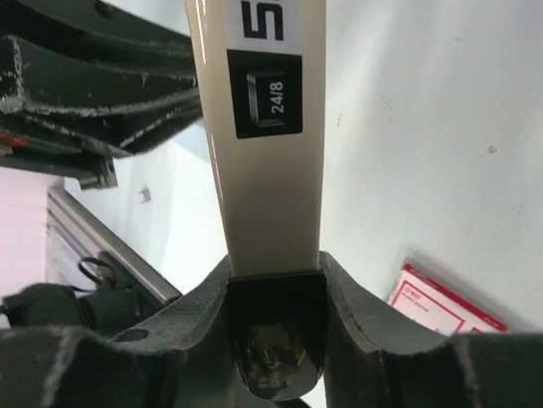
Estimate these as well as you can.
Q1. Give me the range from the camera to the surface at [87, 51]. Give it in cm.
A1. Approximately 15.8 cm.

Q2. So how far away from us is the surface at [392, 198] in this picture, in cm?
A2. Depth: 26.1 cm.

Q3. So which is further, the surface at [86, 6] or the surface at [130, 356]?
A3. The more distant is the surface at [86, 6].

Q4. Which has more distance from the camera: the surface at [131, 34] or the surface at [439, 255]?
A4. The surface at [439, 255], it's more distant.

